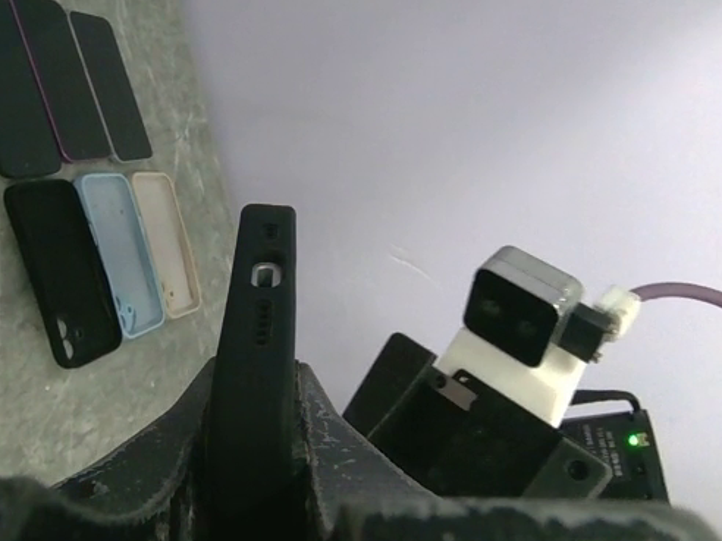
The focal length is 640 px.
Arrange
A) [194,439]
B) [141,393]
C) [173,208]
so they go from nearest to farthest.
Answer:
[194,439] → [141,393] → [173,208]

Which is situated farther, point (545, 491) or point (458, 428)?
point (458, 428)

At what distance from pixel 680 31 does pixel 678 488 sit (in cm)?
54.7

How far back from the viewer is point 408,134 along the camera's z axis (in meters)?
0.813

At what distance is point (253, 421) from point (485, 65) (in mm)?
754

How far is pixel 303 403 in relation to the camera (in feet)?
0.356

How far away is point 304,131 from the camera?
84.2cm

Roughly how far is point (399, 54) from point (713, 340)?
0.508 meters

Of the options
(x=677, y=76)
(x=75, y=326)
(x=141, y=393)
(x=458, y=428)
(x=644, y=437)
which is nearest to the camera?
(x=458, y=428)

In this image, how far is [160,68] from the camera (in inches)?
28.42

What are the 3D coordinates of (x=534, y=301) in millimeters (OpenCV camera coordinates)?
(73, 13, 278)

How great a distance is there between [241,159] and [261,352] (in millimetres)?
792

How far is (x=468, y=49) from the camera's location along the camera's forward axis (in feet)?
2.572

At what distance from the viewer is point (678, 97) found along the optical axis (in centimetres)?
74.6

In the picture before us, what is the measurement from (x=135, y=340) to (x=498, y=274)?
0.402m

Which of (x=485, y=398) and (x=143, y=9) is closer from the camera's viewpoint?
(x=485, y=398)

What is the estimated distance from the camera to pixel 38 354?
1.501ft

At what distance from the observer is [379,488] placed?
7.8 centimetres

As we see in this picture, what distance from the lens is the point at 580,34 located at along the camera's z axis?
0.756m

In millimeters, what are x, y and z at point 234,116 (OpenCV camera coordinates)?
(-175, -210, 860)

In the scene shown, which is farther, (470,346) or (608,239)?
(608,239)

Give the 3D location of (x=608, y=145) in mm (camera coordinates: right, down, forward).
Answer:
(281, -142, 768)

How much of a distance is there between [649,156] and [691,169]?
0.047 metres
